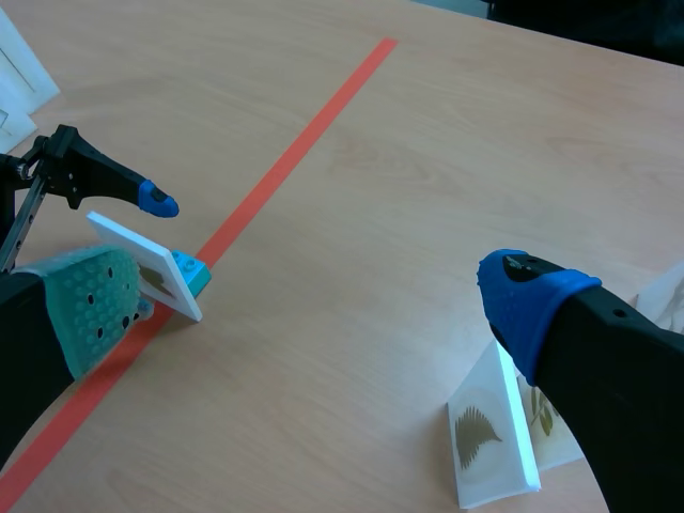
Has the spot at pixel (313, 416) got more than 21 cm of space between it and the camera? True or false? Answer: True.
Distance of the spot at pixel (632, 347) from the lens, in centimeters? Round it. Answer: 7 cm.
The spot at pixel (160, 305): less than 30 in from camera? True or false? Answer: True.
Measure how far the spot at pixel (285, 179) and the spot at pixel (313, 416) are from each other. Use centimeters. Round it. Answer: 22 cm.
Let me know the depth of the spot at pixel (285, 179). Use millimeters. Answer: 407 mm.
